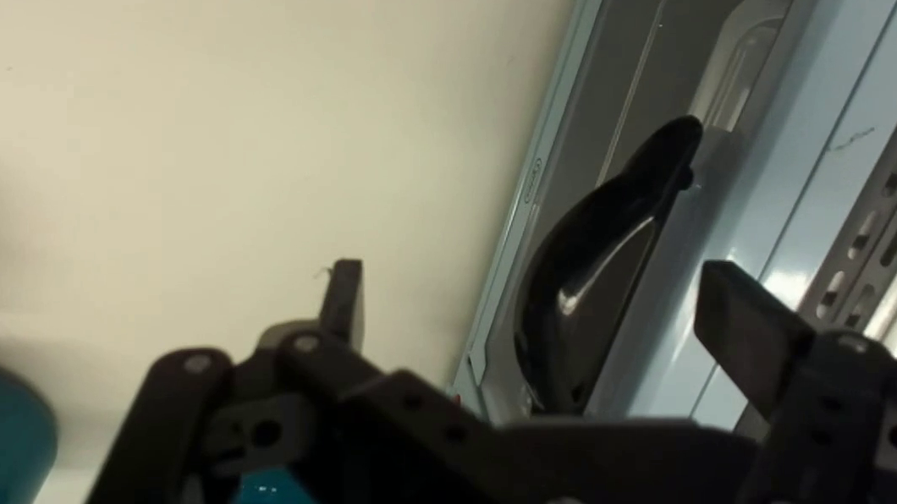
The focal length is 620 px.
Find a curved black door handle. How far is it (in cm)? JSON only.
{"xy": [587, 264], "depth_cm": 20.7}
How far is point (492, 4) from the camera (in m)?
0.348
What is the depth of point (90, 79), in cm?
34.6
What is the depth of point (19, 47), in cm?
33.7
